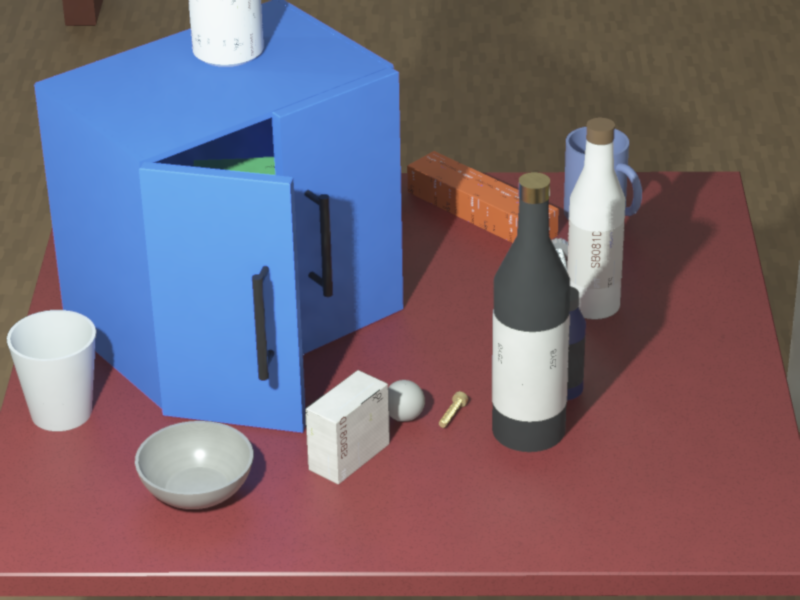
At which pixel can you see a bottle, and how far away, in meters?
[597, 225], 2.304 meters

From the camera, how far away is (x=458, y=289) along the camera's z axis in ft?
7.959

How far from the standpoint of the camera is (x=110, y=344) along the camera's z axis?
7.535ft

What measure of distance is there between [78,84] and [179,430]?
1.233ft

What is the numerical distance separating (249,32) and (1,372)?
5.046ft

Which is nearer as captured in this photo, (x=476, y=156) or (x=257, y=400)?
(x=257, y=400)

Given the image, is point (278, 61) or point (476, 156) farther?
point (476, 156)

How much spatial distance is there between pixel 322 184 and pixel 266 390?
0.224m

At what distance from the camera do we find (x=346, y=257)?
7.534ft

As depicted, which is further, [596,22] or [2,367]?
[596,22]

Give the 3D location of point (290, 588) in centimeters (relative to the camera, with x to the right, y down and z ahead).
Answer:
(-10.5, 27.6, 204.1)

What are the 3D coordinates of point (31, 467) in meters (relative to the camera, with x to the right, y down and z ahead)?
(-0.375, 0.171, 2.170)

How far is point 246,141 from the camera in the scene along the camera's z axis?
2427 mm

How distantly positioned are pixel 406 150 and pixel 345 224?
6.377 feet

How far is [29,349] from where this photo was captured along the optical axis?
222.7cm

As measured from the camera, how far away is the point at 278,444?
2.195 meters

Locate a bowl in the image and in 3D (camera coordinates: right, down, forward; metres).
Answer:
[194, 463], at (-0.208, 0.166, 2.160)

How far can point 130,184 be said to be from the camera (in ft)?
6.923

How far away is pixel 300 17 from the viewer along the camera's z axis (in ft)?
7.637
